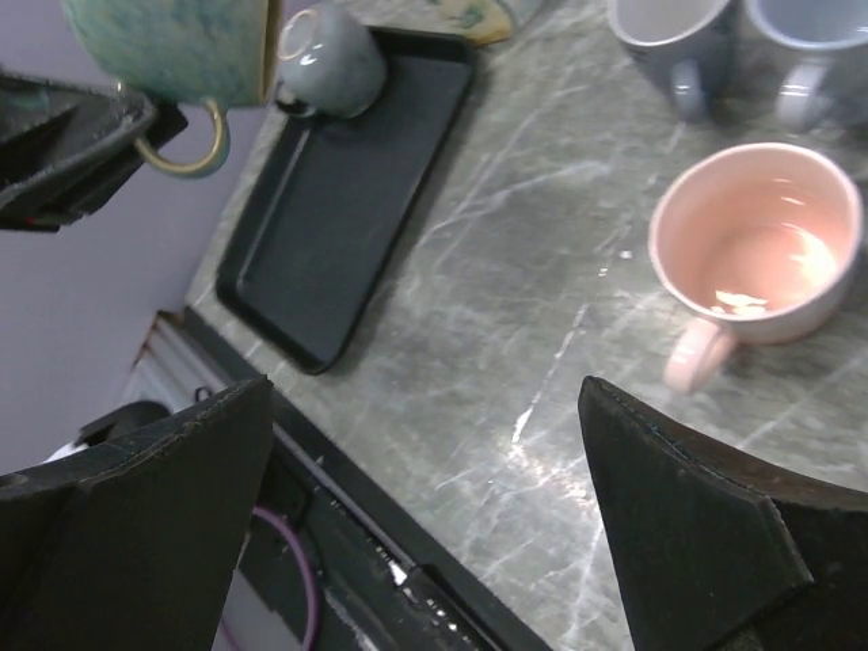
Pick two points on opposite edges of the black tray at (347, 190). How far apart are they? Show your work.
Actual size ≈ 34.5 cm
Opposite edges: (266, 339), (414, 31)
Size in pixels = sqrt((414 - 266)^2 + (339 - 31)^2) = 342 px
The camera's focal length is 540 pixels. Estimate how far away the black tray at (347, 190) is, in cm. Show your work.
Depth = focal length * actual size / size in pixels = 540 * 34.5 / 342 = 54.5 cm
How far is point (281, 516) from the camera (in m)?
0.499
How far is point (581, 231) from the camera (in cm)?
39.6
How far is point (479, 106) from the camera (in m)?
0.477
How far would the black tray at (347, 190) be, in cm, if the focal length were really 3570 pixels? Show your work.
Depth = focal length * actual size / size in pixels = 3570 * 34.5 / 342 = 360.1 cm
